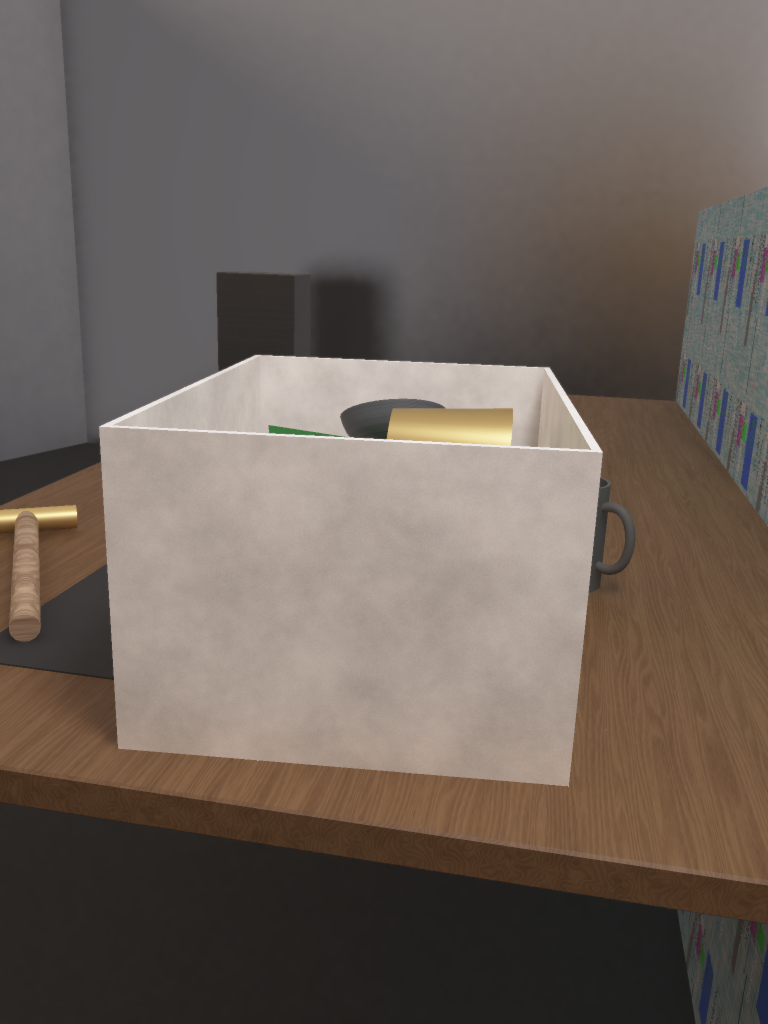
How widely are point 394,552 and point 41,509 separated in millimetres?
637

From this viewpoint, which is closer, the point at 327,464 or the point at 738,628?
the point at 327,464

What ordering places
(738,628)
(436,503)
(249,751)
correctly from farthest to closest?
(738,628) → (249,751) → (436,503)

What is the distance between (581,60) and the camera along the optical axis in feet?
10.977

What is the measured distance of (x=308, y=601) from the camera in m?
0.560

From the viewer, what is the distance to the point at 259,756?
23.39 inches

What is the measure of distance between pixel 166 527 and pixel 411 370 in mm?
416

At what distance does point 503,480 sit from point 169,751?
11.36 inches

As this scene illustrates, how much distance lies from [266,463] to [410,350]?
3.497 meters

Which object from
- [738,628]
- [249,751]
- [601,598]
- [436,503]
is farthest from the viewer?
[601,598]

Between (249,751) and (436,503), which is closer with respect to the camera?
(436,503)

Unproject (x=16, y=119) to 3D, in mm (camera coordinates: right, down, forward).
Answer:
(-1776, -1897, 4328)

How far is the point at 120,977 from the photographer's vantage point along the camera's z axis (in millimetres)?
1386

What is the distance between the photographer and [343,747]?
58.6 cm

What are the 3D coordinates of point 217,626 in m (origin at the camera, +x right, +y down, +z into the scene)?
(-0.106, 0.073, 0.571)

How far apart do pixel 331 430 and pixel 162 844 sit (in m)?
1.108

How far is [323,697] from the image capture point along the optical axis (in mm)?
577

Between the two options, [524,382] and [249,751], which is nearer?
[249,751]

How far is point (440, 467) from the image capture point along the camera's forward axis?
1.731ft

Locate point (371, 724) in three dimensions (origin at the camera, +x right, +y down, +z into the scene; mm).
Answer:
(-8, 137, 579)

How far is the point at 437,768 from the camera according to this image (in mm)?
583

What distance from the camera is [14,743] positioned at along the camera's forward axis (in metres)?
0.605

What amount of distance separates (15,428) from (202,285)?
1230mm
